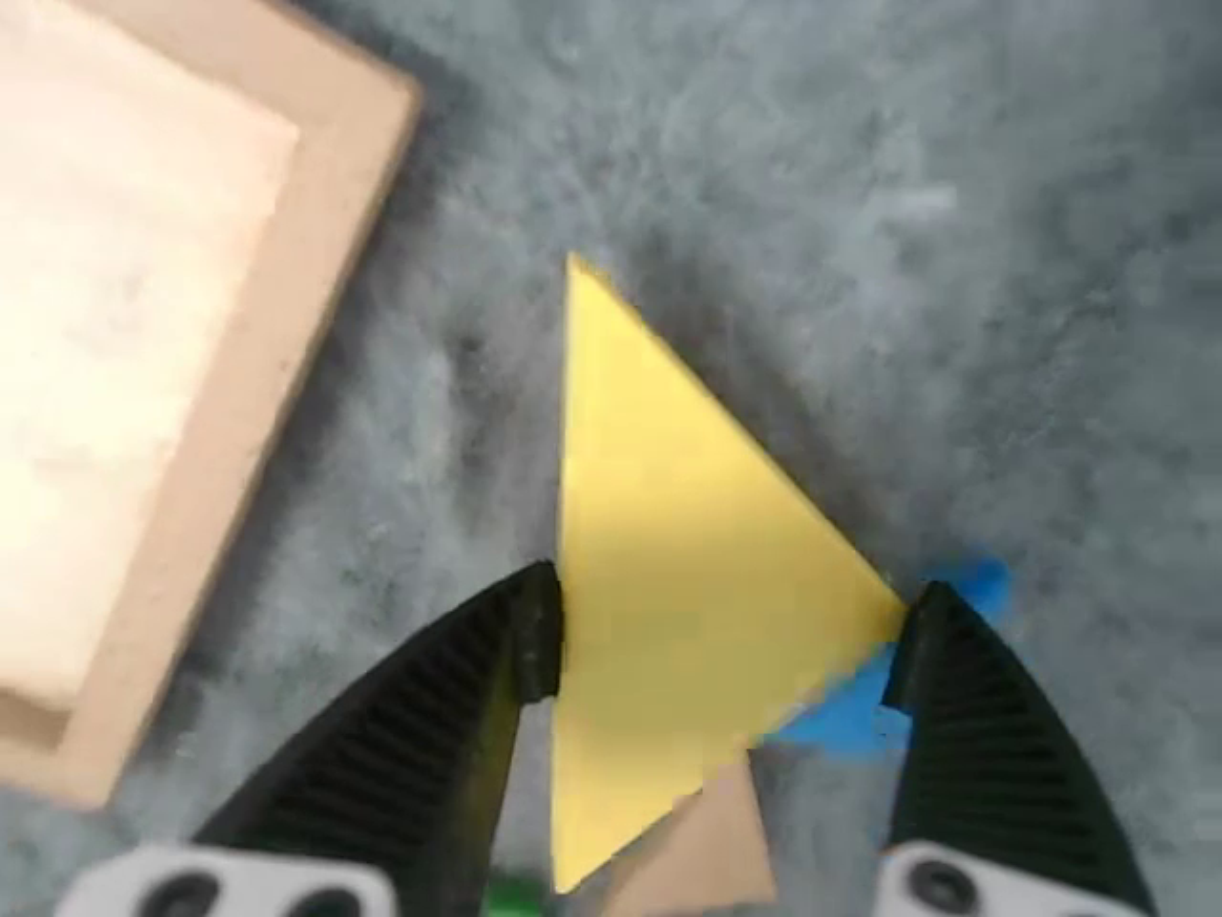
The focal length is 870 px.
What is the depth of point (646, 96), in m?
0.107
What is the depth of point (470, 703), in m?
0.096
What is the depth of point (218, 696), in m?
0.139
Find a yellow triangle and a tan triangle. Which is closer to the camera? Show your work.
Yellow triangle: pixel (718, 600), depth ≈ 11.6 cm
Tan triangle: pixel (707, 860), depth ≈ 15.2 cm
Comparison: 11.6 < 15.2
Closer: yellow triangle
